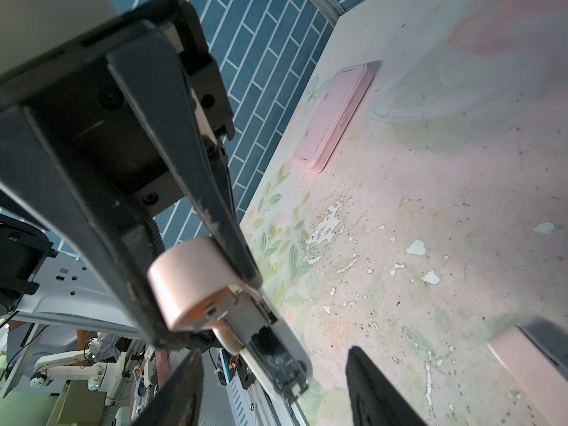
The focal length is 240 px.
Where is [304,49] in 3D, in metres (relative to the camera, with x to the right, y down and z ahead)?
(0.058, -0.441, 0.714)

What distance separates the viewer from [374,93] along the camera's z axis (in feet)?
1.467

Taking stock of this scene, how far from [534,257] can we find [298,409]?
1.012ft

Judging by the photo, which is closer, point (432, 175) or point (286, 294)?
point (432, 175)

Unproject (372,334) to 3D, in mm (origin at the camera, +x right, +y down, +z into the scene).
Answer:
(104, 135, 285)

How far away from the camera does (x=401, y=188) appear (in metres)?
0.332

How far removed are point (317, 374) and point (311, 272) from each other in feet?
0.449

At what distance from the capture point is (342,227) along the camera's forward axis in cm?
38.6

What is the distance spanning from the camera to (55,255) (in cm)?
27.9

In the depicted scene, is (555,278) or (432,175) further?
(432,175)

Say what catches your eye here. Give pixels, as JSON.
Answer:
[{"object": "stapler", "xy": [182, 288]}]

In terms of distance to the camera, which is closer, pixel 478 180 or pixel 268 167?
pixel 478 180

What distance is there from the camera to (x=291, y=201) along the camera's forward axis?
0.527 metres

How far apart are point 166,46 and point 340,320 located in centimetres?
33.2

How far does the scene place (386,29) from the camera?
1.611ft

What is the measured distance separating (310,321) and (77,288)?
315 mm

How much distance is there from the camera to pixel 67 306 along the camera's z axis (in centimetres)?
27.2

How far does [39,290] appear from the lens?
0.256 meters
